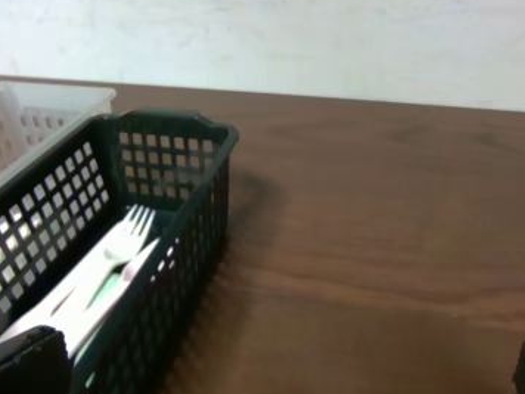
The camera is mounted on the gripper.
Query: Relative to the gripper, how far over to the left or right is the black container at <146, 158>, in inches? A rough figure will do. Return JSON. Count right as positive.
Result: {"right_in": -5}
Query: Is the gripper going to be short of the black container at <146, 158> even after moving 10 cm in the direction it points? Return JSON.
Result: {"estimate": true}
